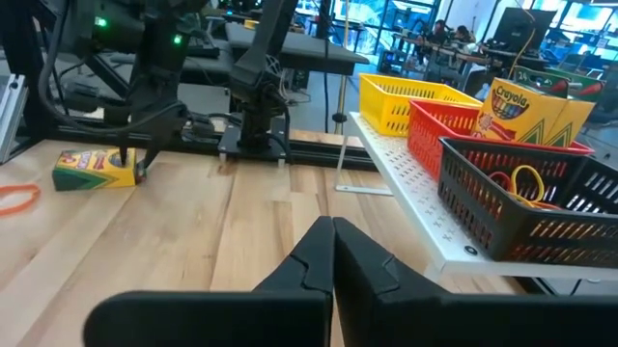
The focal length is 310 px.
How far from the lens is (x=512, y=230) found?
19.2 centimetres

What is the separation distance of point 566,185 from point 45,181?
2.058 ft

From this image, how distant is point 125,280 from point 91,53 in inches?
9.69

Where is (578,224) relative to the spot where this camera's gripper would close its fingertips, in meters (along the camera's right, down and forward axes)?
(0.153, 0.010, 0.076)

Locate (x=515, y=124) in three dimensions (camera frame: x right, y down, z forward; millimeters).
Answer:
(202, -50, 300)

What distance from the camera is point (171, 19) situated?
0.368 metres

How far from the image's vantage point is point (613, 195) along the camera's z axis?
0.849ft

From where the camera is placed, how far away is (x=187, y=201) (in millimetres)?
447

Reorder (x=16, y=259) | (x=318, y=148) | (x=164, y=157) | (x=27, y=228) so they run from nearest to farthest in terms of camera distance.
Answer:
1. (x=16, y=259)
2. (x=27, y=228)
3. (x=164, y=157)
4. (x=318, y=148)

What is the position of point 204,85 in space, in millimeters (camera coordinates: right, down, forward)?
(-310, -276, 949)

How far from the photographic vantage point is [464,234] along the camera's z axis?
238 mm

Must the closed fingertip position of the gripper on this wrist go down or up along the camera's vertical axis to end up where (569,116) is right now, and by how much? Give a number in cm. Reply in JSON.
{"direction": "up", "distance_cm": 7.3}

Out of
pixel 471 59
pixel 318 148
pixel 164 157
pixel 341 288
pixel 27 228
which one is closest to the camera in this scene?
pixel 341 288

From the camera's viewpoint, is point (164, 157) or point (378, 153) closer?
point (378, 153)

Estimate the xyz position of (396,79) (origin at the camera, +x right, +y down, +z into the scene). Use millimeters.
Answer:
(137, -147, 475)

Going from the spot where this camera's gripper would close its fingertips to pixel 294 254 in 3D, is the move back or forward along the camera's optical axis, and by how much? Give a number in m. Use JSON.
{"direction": "back", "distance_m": 0.034}

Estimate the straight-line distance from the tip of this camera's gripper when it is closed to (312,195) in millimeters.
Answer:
405

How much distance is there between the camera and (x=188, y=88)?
38.01 inches

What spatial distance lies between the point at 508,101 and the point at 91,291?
45.0 centimetres

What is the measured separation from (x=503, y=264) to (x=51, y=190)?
0.525 meters

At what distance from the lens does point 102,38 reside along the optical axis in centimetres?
32.8

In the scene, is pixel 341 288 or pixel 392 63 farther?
pixel 392 63

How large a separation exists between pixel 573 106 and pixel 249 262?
35.8cm

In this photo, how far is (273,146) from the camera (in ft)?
1.973

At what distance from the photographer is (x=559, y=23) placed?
11.512ft

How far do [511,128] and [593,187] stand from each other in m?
0.083

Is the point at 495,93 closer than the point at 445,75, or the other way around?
the point at 495,93
